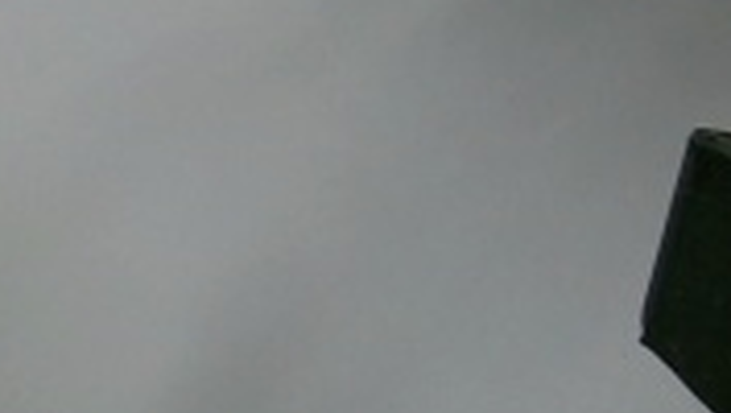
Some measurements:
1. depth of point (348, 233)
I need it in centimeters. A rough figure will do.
Roughly 23 cm
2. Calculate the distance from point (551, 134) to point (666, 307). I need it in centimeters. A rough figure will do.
Roughly 18 cm
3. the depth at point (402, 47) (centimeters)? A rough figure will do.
Roughly 28 cm
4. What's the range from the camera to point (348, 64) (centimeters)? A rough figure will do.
Roughly 27 cm
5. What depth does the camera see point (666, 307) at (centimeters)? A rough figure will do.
Roughly 10 cm
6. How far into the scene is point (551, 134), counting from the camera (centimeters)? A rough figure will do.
Roughly 27 cm
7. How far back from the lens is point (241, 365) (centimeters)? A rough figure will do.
Roughly 20 cm
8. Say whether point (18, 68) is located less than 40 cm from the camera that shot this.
Yes
